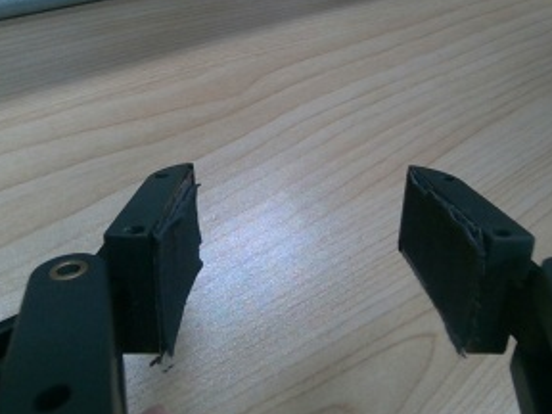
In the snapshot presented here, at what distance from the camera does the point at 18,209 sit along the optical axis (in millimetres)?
134

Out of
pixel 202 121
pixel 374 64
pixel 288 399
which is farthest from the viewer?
pixel 374 64

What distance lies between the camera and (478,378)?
139mm

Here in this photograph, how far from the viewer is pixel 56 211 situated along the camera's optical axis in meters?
0.137

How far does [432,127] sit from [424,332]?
0.100m

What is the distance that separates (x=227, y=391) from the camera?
12.1 centimetres

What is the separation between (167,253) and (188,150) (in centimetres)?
8.6

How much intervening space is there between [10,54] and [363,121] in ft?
0.492

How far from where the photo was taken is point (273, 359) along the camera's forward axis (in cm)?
12.9

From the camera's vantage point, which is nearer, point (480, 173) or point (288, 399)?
point (288, 399)

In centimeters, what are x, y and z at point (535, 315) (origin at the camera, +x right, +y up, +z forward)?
(4.6, -1.9, 7.3)

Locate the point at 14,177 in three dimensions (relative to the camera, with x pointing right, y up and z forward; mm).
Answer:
(-89, 10, 140)

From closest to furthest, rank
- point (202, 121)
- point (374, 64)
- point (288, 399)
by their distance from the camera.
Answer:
1. point (288, 399)
2. point (202, 121)
3. point (374, 64)

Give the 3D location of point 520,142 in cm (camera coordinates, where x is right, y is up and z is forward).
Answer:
(12.1, 3.2, 20.5)

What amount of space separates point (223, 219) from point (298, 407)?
0.066 meters

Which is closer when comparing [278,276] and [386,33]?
[278,276]

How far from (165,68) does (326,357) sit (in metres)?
0.134

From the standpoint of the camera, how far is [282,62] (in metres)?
0.198

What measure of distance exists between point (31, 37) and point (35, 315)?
0.507 feet

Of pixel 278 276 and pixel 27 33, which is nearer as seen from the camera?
pixel 278 276

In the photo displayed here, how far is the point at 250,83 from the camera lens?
0.610ft

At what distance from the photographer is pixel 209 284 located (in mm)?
136

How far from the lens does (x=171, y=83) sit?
0.176 meters
